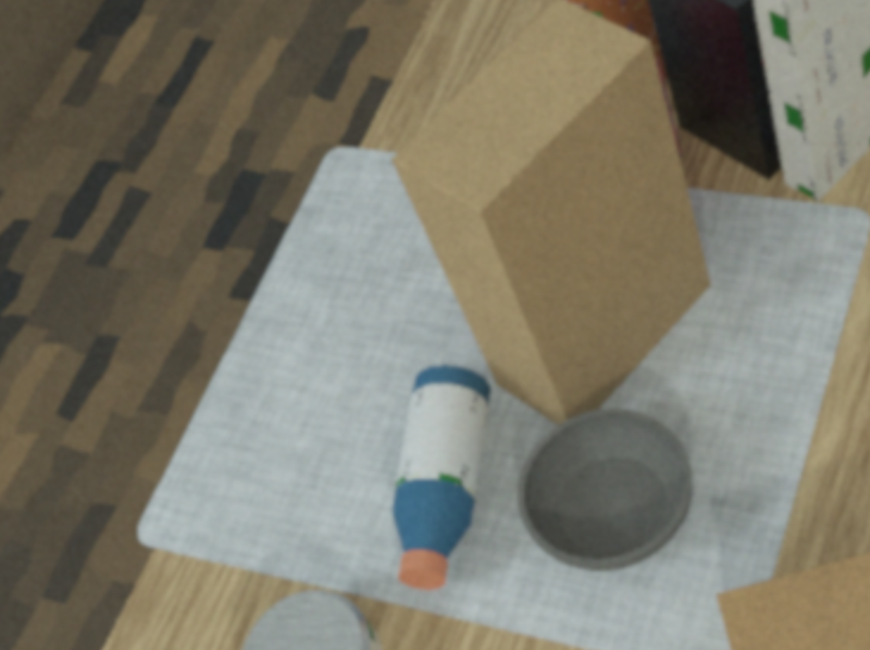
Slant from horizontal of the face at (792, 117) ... 90 degrees
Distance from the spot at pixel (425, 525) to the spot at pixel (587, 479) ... 11.2 cm
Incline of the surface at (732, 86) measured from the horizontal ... 90 degrees
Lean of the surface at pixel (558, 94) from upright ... 90 degrees
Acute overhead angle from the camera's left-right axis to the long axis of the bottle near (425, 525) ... 82 degrees
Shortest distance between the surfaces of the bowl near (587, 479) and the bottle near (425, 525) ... 3.1 cm
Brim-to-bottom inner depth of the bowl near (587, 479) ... 2.7 cm
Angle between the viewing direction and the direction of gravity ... 39 degrees
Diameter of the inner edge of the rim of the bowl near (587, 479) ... 10.3 cm
